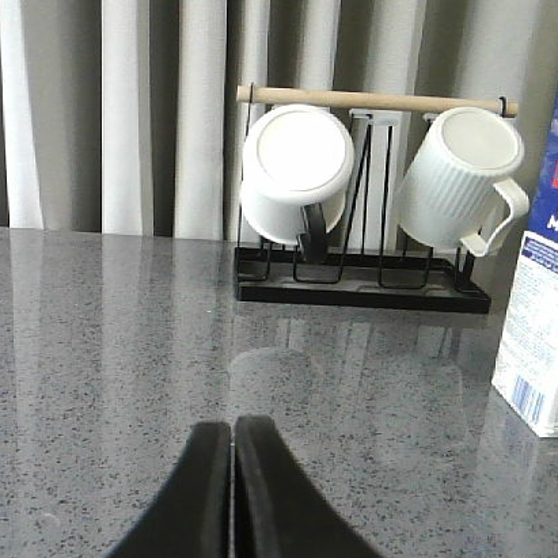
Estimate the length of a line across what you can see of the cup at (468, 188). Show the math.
Real size ≈ 11.6 cm
Opposite edges: (438, 247), (504, 120)
Size in pixels = √((504 - 438)² + (247 - 120)²) = 143 px
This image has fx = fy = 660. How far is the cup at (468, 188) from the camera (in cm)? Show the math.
Depth = focal length · real size / size in pixels = 660 · 11.6 / 143 = 53.5 cm
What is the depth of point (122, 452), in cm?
35.5
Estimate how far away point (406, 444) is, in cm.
37.7
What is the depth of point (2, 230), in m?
0.761
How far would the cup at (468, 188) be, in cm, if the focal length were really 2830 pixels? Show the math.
Depth = focal length · real size / size in pixels = 2830 · 11.6 / 143 = 229.6 cm
